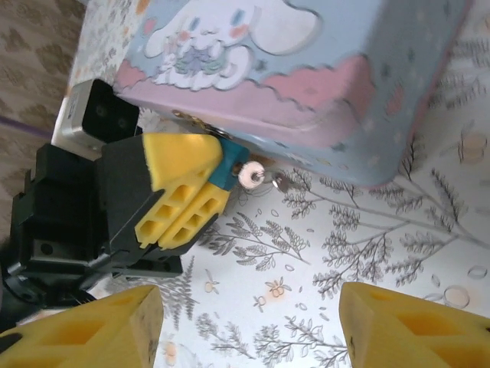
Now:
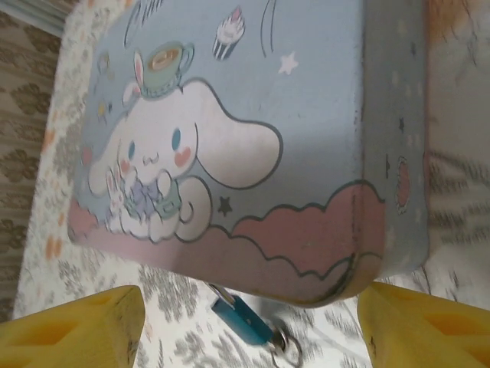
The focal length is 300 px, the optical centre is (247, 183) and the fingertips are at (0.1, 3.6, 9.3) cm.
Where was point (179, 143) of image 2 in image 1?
[238, 20]
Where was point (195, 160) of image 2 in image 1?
[247, 33]
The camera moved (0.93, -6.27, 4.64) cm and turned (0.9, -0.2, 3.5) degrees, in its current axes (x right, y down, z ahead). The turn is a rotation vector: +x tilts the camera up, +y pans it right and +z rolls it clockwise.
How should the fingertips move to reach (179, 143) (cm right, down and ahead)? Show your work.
In image 1: (238, 20)
Lens distortion: small
Corrected for the turn = (238, 20) rotated by (-0.9, 0.2, -3.5) degrees = (229, 27)
Parallax in y = 27 - 143 = -116 px
Pixels from centre = 27 - 183 = -156 px
Depth = (focal length * move down - pixels from centre * move ahead) / parallax = (300 * (-6.27) - (-156) * 4.64) / (-116) = (-1881 - (-723.84)) / (-116) = -1157.16 / (-116) = 10.0 cm
Right of the camera = (x - centre x) * depth / focal length = (179 - 247) * 10.0 / 300 = -2.3 cm
Down from the camera = (y - centre y) * depth / focal length = (143 - 183) * 10.0 / 300 = -1.3 cm
Offset = (right, down, depth) - fingertips = (-2.3, -1.3, 10.0) - (0.1, 3.6, 9.3) = (-2.4, -4.9, 0.7) cm
Between the fingers? no
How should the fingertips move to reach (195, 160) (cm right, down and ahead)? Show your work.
In image 1: (247, 33)
Lens distortion: small
Corrected for the turn = (247, 33) rotated by (-0.9, 0.2, -3.5) degrees = (239, 39)
Parallax in y = 39 - 160 = -121 px
Pixels from centre = 39 - 183 = -144 px
Depth = (focal length * move down - pixels from centre * move ahead) / parallax = (300 * (-6.27) - (-144) * 4.64) / (-121) = (-1881 - (-668.16)) / (-121) = -1212.84 / (-121) = 10.0 cm
Right of the camera = (x - centre x) * depth / focal length = (195 - 247) * 10.0 / 300 = -1.7 cm
Down from the camera = (y - centre y) * depth / focal length = (160 - 183) * 10.0 / 300 = -0.8 cm
Offset = (right, down, depth) - fingertips = (-1.7, -0.8, 10.0) - (0.1, 3.6, 9.3) = (-1.8, -4.4, 0.7) cm
Between the fingers? no
